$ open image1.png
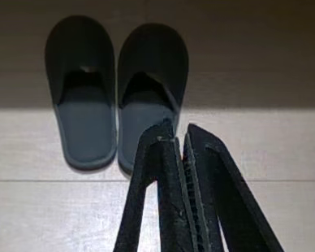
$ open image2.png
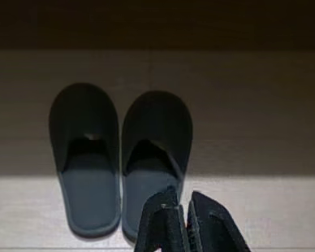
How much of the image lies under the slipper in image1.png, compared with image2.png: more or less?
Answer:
more
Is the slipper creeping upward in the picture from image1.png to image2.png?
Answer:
no
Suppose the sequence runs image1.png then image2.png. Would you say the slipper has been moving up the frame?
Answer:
no
